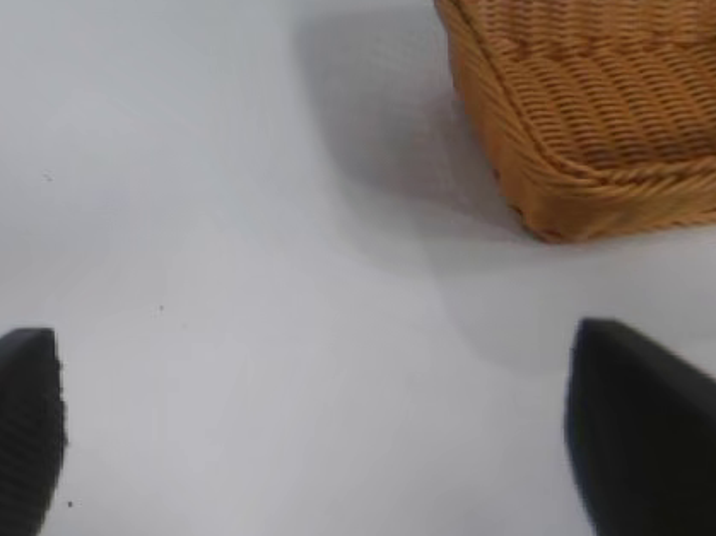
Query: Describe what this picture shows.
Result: A brown wicker basket sits at the upper right of a mostly bare white surface, with two dark gripper fingers showing at the lower edges.
Query: Find the distance between the surface at 4,43 and the basket @ 520,154. Use cm. Digits only.
Result: 31.5
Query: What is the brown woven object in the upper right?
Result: A wicker basket
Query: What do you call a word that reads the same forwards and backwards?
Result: A word that reads the same both ways is called a palindrome.
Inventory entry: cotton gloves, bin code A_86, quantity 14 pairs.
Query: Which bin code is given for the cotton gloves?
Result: The bin code for the cotton gloves is A_86.
Query: Where along the depth axis is the basket @ 520,154, counting from the camera (cm)? Digits only.
Result: 40.1
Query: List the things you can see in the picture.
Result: Wicker basket, white surface, two dark gripper fingers
Query: What's the depth of the surface at 537,294 in this frame (cm)? Digits only.
Result: 44.8
